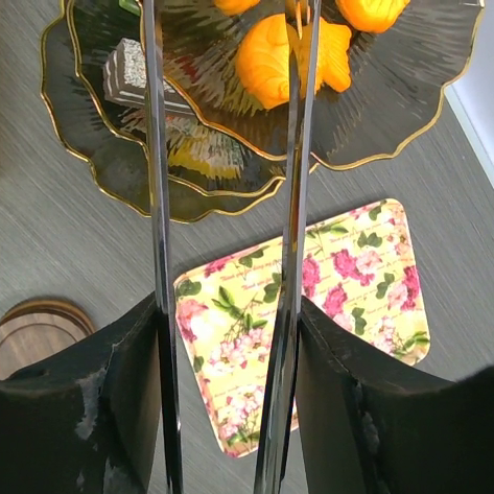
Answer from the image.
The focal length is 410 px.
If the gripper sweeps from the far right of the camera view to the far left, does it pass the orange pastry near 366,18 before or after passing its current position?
Before
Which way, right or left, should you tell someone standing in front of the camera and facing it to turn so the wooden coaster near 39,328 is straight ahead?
Right
